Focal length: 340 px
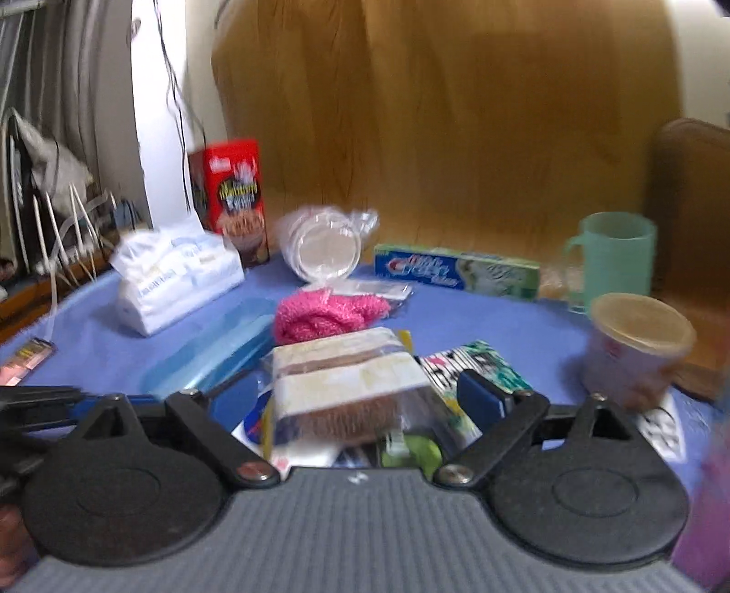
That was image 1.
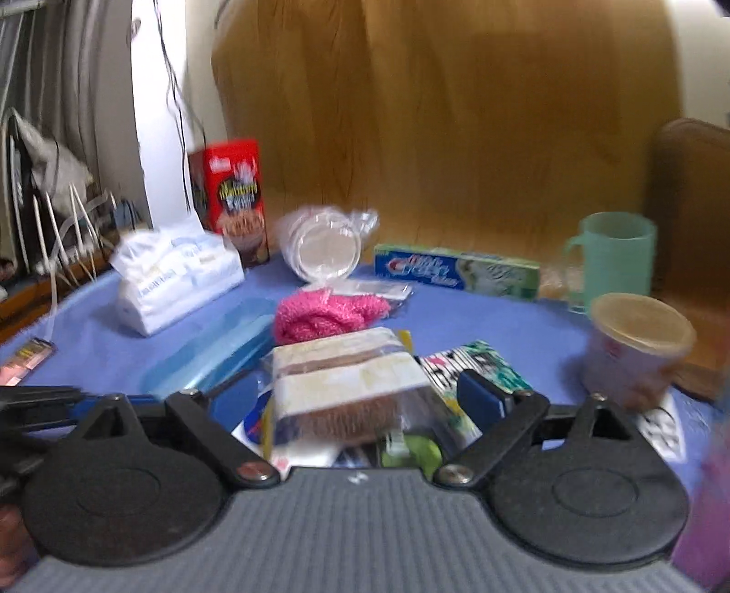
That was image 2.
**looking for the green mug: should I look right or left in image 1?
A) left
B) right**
B

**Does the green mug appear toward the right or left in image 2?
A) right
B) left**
A

